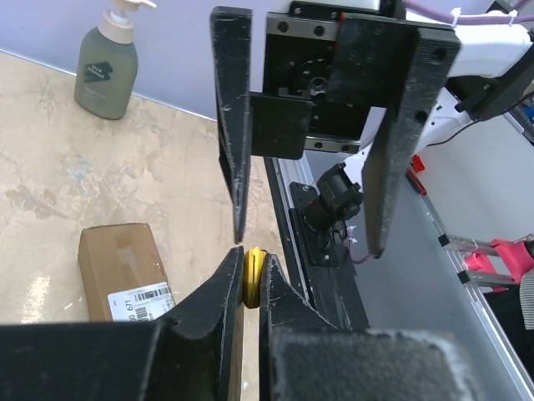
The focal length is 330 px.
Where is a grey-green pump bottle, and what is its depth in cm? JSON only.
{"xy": [106, 74], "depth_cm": 49.7}
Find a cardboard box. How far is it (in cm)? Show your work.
Position in the image: (119, 261)
Endpoints: (84, 281), (162, 265)
Span in pixels = √((162 − 84)² + (281 − 265)²) = 80 px
Real span ≈ 8.5 cm
Depth = focal length × real span / span in pixels = 330 × 8.5 / 80 = 35.1 cm
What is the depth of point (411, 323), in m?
0.650
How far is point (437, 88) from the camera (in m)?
0.171
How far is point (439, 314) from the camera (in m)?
0.717
